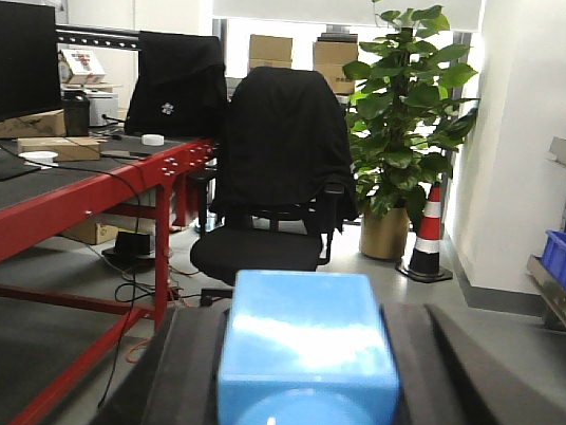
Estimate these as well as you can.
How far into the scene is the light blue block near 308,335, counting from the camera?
0.09 m.
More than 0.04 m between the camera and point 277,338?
Yes.
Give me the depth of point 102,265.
2.62 m.
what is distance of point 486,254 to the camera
2.36 m.
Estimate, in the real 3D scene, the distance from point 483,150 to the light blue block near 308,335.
2.57 m.
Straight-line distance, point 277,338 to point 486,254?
2.46 m.
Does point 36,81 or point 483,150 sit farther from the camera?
Point 483,150.
